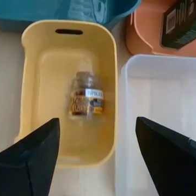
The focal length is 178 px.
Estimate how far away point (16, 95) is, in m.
0.24
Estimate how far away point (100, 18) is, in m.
0.26
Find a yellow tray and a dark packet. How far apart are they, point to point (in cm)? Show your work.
Yellow tray: pixel (31, 109), depth ≈ 22.6 cm
Dark packet: pixel (186, 16), depth ≈ 21.0 cm
Gap in the image plane ≈ 22.0 cm
Depth gap = 22.6 - 21.0 = 1.6 cm
Distance = √(gap in the image plane² + depth gap²) = √(22.0² + 1.6²) = 22.1 cm
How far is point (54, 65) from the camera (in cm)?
24.8
